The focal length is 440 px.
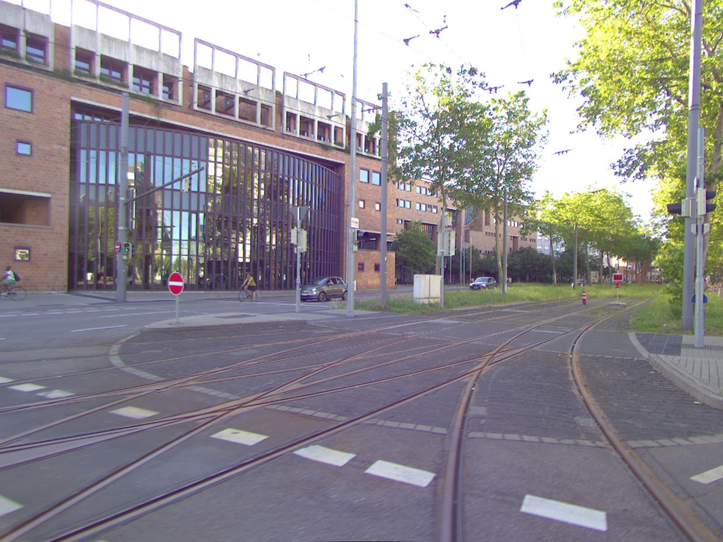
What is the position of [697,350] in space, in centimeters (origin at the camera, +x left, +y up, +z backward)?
(-542, -123, -706)

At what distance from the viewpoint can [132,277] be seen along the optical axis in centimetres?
3231

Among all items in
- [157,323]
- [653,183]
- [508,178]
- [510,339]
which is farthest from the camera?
[653,183]

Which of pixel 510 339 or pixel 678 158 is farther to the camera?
pixel 678 158

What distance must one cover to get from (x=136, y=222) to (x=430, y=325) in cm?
2774

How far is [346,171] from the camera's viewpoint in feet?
52.4

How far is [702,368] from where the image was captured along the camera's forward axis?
582cm

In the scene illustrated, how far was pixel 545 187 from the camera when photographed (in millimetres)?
49261

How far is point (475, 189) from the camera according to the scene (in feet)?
101

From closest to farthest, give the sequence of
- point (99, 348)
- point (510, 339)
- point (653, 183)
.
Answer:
1. point (99, 348)
2. point (510, 339)
3. point (653, 183)

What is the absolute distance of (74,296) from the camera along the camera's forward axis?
88.7ft

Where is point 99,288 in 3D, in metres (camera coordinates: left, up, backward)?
(18.41, -1.19, -31.58)

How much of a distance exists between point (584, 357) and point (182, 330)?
8.44m

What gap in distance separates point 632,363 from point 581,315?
836cm

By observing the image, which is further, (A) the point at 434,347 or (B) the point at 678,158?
(B) the point at 678,158

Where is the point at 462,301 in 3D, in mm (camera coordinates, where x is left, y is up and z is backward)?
(-4773, -1359, -20786)

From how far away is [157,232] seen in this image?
32.8m

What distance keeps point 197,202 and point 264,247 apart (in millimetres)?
9445

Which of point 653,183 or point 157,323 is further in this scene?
point 653,183

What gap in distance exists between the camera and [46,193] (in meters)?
30.1

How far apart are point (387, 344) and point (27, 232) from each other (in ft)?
101

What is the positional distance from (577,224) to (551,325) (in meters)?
48.4

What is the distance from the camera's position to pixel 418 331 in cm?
1056
